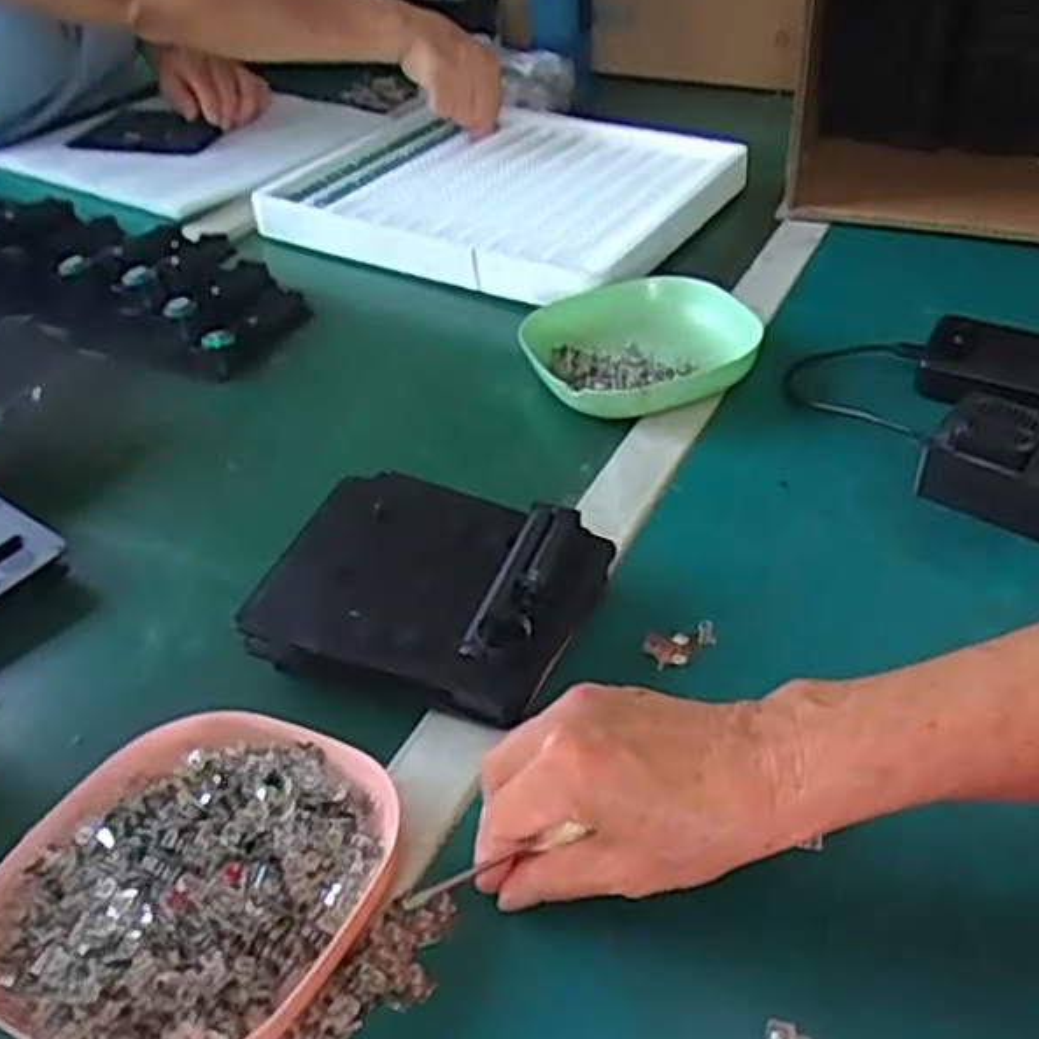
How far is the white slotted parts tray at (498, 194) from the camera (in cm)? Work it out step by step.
Endpoints: (253, 207), (747, 150)
Physical size: about 42.6 cm
Size in pixels = sqrt((747 - 253)^2 + (207 - 150)^2) = 497 px
Focal length: about 1050 px
Depth = focal length * physical size / size in pixels = 1050 * 42.6 / 497 = 90.0 cm
